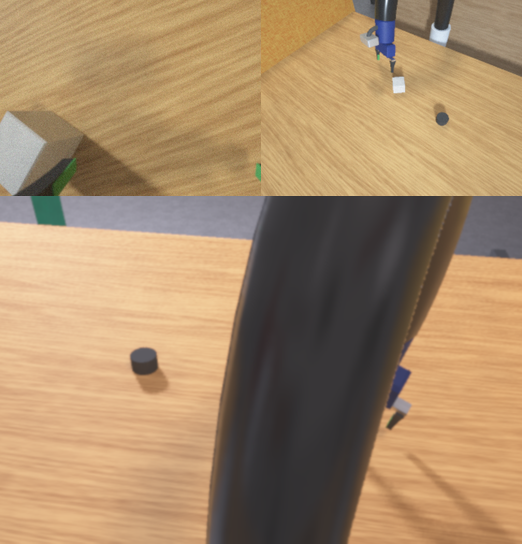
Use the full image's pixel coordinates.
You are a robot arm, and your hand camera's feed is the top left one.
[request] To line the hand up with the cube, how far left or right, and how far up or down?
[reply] Left by 3.6 inches / up by 0.3 inches.
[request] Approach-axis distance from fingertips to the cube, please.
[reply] 0.4 inches.
